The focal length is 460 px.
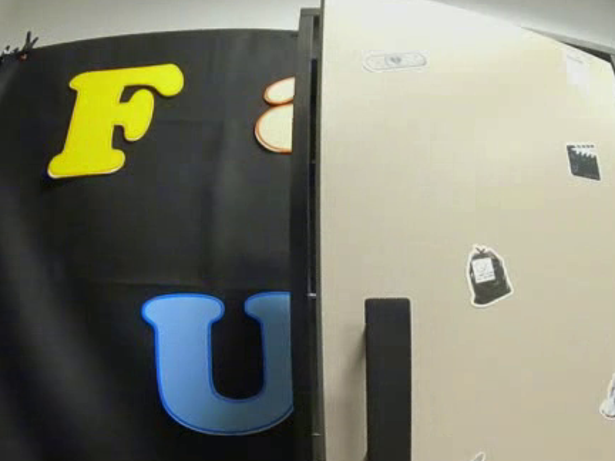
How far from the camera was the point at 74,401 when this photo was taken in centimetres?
74.0

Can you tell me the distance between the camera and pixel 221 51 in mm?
981

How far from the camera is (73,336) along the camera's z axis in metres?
0.779

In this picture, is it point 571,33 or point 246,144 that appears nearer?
point 246,144

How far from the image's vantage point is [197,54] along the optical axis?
0.973 metres

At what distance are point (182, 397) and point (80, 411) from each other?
0.717 ft

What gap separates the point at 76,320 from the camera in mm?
787

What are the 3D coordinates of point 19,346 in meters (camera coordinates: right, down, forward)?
(-0.587, 0.226, 0.757)

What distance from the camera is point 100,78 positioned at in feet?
3.053

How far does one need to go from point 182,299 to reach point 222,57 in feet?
2.030

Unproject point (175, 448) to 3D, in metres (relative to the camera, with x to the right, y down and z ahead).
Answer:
(-0.259, 0.446, 0.733)

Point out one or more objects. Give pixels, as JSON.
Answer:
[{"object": "cabinet door", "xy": [483, 340]}]

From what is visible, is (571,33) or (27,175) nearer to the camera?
(27,175)

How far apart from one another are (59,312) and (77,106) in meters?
0.511

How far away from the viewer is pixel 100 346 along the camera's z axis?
30.58 inches

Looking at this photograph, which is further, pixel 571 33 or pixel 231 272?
pixel 571 33

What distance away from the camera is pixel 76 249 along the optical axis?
2.703 ft

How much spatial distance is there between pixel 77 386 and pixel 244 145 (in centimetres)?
62.7
